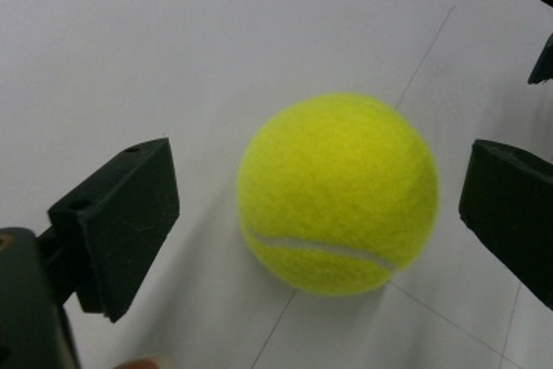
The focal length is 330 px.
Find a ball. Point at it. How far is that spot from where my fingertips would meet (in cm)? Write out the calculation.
Where the fingertips would meet: at (312, 170), depth: about 10.8 cm
Ball: at (338, 191), depth: about 8.4 cm
Ahead = object depth - fingertip depth = 8.4 - 10.8 = -2.4 cm
Right of the fingertips: about 0.6 cm
Down from the fingertips: about 0.6 cm
Straight-line distance = sqrt(ahead^2 + right^2 + down^2) = sqrt((-2.4)^2 + 0.6^2 + 0.6^2) = 2.5 cm
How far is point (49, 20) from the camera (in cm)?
15.0
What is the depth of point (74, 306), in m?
0.111
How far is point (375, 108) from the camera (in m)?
0.097
